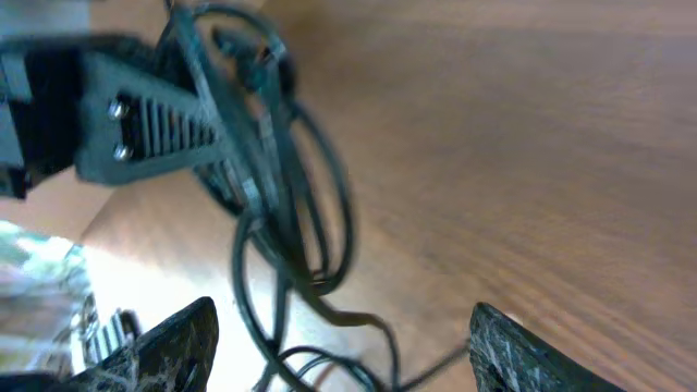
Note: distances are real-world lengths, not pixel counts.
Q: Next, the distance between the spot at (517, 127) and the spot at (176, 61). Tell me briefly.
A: Best guess: 296 millimetres.
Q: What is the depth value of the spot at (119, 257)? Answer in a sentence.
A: It's about 642 millimetres away.
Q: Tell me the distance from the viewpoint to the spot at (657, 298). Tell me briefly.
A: About 227 millimetres.
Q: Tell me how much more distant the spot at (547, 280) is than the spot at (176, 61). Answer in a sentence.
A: The spot at (547, 280) is 88 millimetres farther back.
